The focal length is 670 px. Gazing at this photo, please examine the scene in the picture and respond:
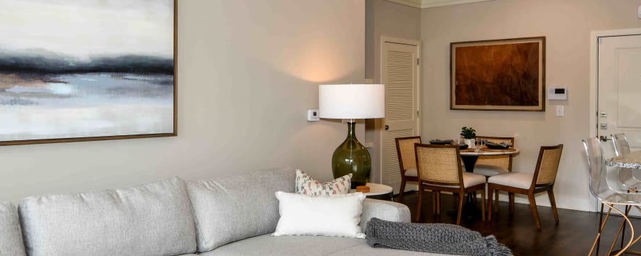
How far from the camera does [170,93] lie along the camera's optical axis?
11.7ft

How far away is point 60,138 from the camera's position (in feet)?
10.1

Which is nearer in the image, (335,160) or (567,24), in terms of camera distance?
(335,160)

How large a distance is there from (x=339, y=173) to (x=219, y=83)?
1.12 meters

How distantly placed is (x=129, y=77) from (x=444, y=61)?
16.2 feet

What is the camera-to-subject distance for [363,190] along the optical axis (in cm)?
440

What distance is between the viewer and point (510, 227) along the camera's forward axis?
598 centimetres

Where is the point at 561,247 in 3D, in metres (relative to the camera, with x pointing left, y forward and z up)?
(-1.83, 5.21, -0.92)

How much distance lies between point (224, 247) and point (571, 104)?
4.80 meters

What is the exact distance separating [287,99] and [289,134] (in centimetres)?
23

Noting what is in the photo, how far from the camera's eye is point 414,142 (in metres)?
6.86

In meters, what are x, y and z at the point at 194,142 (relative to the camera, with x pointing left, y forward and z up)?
(0.71, 3.73, -0.08)

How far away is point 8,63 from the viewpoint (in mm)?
2883

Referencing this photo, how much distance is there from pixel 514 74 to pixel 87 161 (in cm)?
515

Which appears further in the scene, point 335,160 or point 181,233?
point 335,160

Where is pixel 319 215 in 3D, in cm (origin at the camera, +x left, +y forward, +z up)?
(1, 351, -46)

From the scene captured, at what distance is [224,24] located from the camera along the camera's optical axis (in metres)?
3.88

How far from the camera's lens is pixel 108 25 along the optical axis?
3.26 meters

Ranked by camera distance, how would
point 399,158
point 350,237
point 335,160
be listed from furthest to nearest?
point 399,158
point 335,160
point 350,237

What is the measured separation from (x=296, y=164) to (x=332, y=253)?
135cm

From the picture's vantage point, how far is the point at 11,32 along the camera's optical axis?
289cm

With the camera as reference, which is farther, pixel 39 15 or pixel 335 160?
pixel 335 160

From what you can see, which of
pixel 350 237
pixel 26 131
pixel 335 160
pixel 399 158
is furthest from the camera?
pixel 399 158
